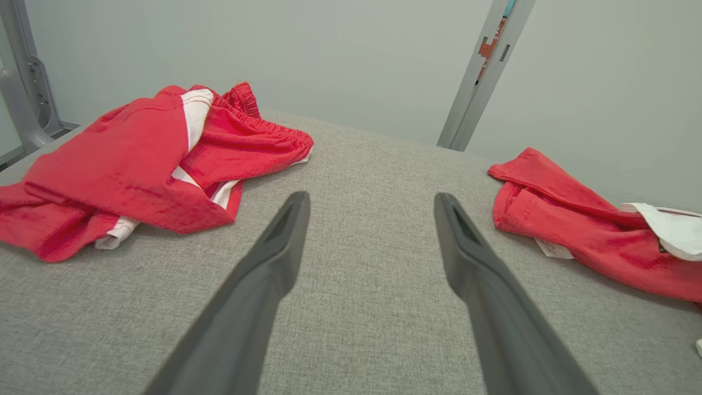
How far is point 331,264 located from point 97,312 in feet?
0.453

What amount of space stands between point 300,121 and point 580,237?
1.123 feet

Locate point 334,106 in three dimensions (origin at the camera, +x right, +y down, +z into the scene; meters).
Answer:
(-0.037, -0.211, 0.719)

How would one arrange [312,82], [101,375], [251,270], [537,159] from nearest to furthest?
[251,270] → [101,375] → [537,159] → [312,82]

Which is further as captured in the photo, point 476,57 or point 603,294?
point 476,57

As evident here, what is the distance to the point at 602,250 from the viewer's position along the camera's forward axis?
0.875ft

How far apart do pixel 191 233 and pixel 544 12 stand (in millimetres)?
718

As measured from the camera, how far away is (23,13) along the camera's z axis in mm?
637

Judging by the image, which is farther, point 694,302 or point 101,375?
point 694,302

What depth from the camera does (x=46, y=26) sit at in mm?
658

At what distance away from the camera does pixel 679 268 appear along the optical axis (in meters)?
0.262

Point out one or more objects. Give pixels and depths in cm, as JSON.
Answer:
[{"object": "garment", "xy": [593, 234], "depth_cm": 26.6}]

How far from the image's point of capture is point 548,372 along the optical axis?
0.176 ft

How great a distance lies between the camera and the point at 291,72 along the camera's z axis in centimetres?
68.1

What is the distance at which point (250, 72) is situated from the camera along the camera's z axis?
688 millimetres

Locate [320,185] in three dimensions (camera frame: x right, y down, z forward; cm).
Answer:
(-2.9, -1.1, 29.5)

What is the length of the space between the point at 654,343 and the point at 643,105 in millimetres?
684

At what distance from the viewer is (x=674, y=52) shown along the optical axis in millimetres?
586
